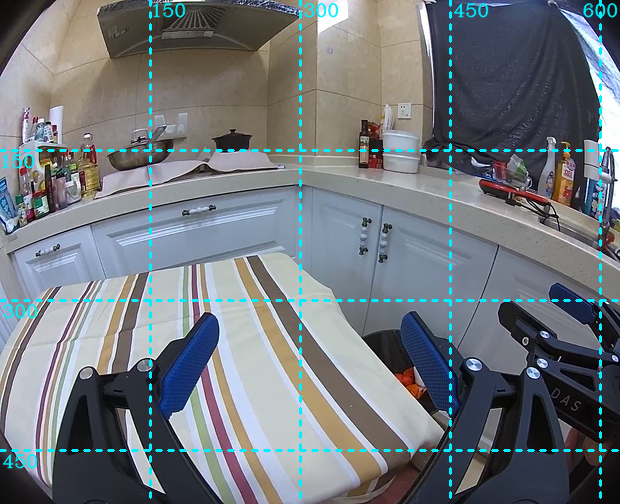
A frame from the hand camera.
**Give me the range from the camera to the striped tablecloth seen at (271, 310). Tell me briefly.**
Looks like 39.0 cm.

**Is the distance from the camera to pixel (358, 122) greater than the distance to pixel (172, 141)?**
yep

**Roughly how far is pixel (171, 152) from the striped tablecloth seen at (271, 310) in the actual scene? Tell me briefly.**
Looks like 110.5 cm.

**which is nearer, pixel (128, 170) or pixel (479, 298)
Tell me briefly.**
Pixel (479, 298) is in front.

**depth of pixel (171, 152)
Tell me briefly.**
I'd say 102.3 cm.

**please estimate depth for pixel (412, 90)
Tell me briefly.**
Pixel (412, 90) sits about 92.6 cm away.

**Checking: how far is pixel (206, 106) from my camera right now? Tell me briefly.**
The camera is 103.5 cm from pixel (206, 106).

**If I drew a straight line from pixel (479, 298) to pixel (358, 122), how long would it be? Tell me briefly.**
Best guess: 98.1 cm.

